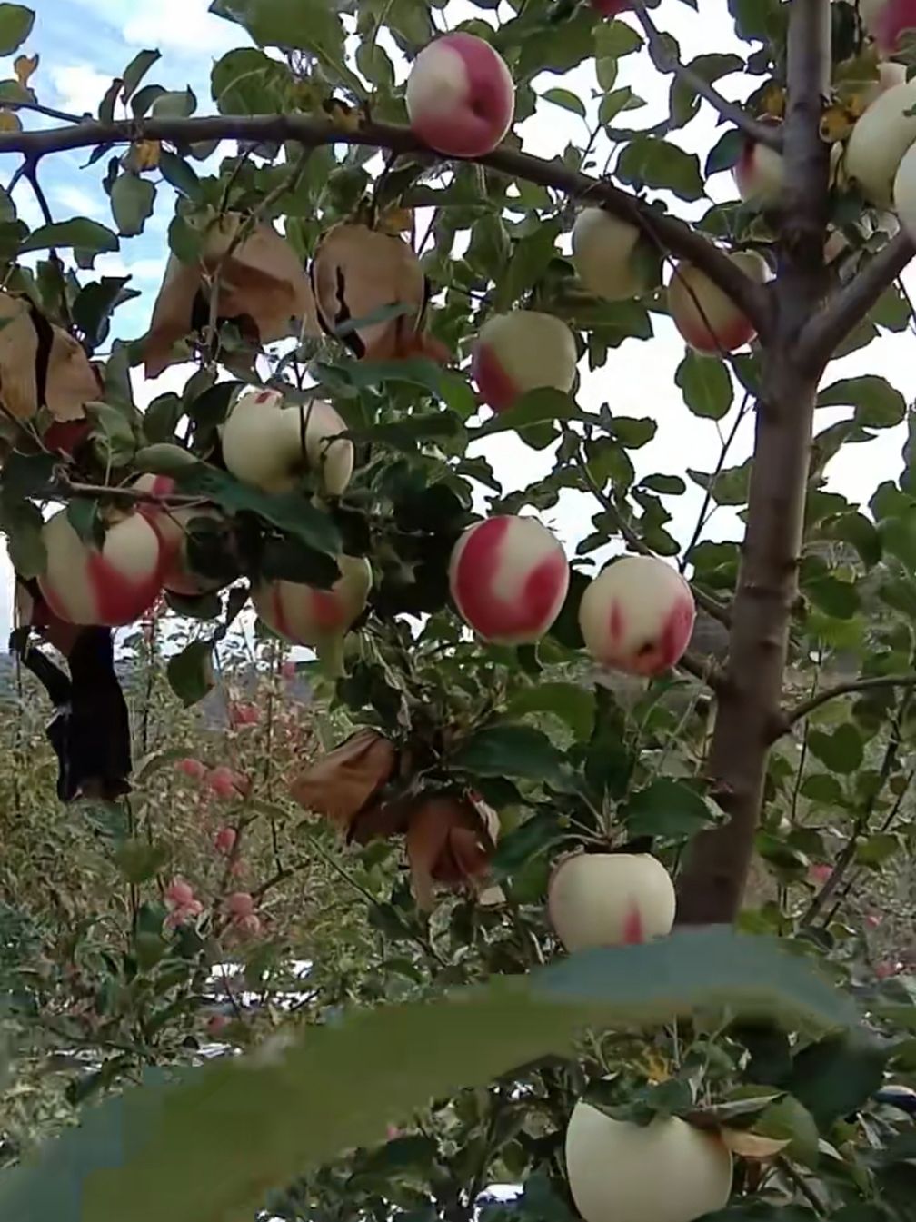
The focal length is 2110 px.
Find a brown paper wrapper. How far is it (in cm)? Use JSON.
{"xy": [241, 291], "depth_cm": 136.4}
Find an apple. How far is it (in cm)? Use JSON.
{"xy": [509, 580], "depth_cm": 125.6}
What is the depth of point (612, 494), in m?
1.520
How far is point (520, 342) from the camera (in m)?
1.411
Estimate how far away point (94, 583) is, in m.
1.213
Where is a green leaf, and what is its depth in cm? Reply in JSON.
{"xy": [264, 506], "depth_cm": 118.7}
